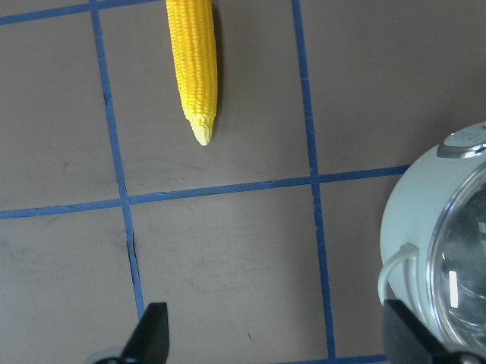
hand-frame displacement to the corn at (191, 26): Left 70 millimetres, up 203 millimetres, forward 238 millimetres.
